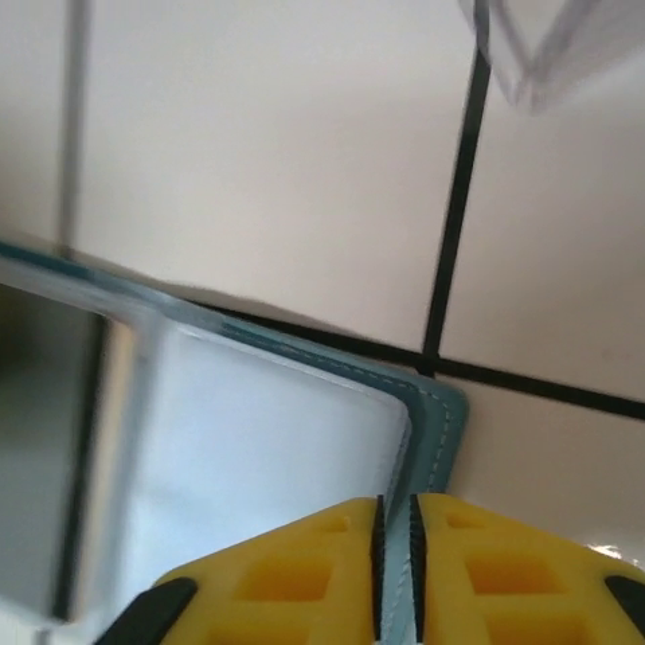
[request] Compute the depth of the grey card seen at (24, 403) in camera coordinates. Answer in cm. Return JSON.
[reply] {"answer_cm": 13.5}
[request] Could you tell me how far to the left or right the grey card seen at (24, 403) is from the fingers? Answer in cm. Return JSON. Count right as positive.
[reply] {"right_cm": -9.5}
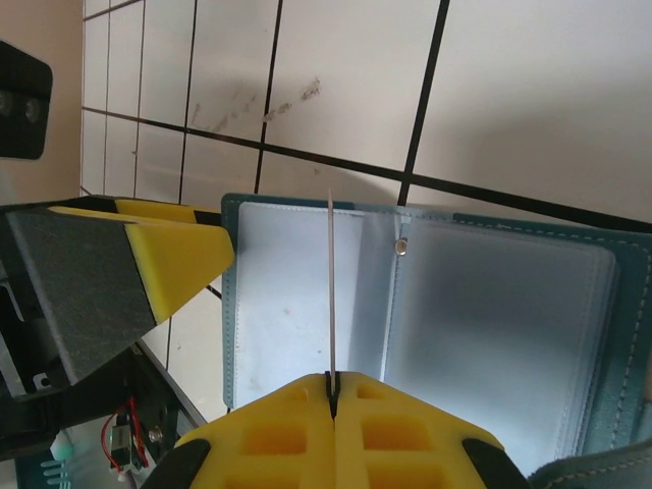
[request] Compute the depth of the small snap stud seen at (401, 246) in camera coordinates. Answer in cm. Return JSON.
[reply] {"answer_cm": 14.8}
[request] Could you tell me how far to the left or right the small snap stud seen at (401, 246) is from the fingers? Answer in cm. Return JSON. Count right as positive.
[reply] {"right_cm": 2.6}
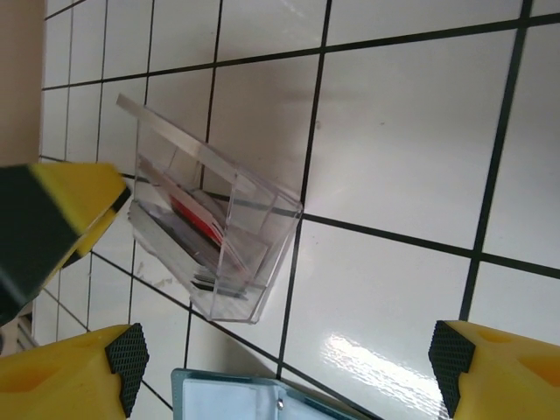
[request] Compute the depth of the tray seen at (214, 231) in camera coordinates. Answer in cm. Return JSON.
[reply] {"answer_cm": 19.5}
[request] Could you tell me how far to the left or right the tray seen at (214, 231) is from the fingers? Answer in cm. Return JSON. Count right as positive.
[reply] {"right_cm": -3.9}
